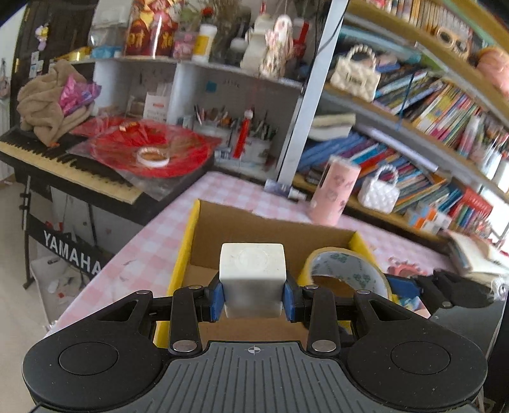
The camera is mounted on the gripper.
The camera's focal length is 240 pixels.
Looking at the gripper camera image, is the white cube at (251,270) wider than 1.6 cm? Answer yes or no. -> yes
Where the piano keyboard at (82,171) is the reference, is the white cube at (251,270) right or left of it in the photo? -> right
What depth direction, closer to the camera or farther from it, takes the piano keyboard at (82,171) to the yellow box at (212,224)? -> closer
Which way must the yellow box at (212,224) move to reach the piano keyboard at (82,171), left or right? -> left
With the camera as the reference point, is the piano keyboard at (82,171) closer or farther than the white cube at (251,270)? -> farther
In the camera image, is the piano keyboard at (82,171) up or down from the white cube at (251,270)? -> up
